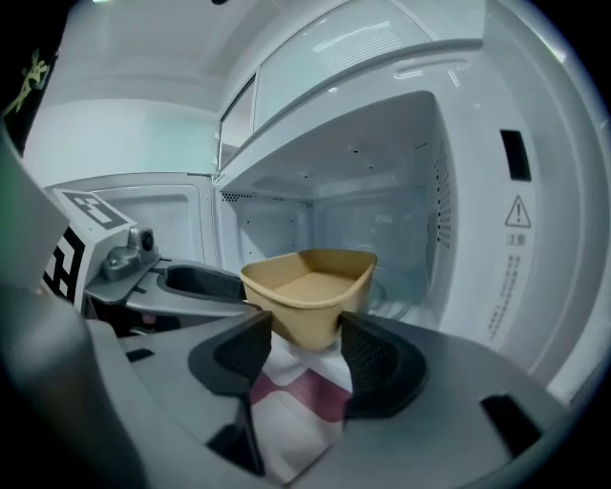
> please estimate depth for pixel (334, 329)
9.5 centimeters
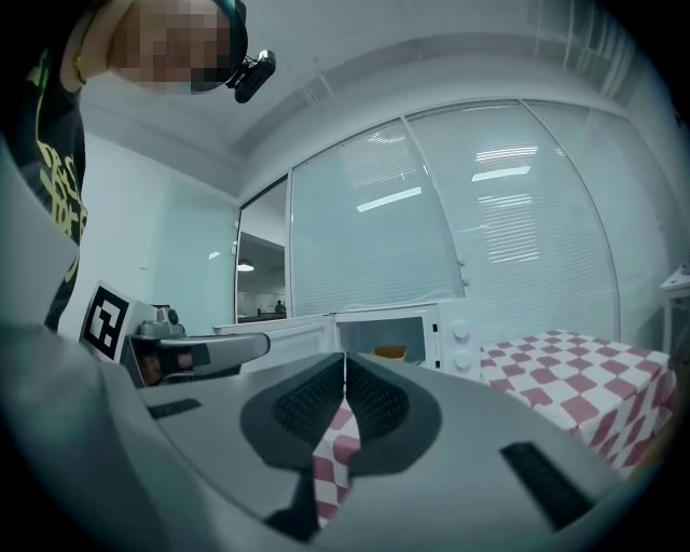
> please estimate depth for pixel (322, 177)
115.1 centimeters
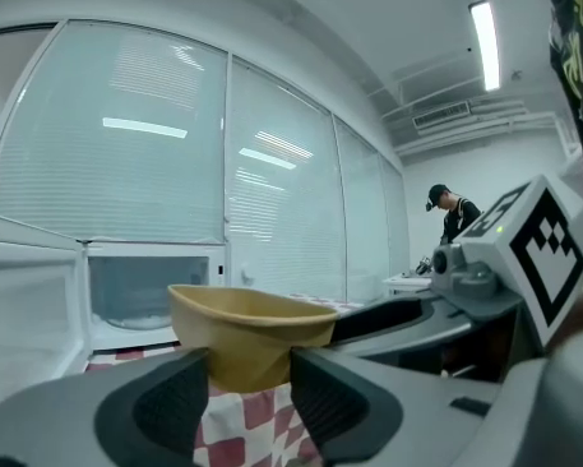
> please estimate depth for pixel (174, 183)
71.7 centimeters
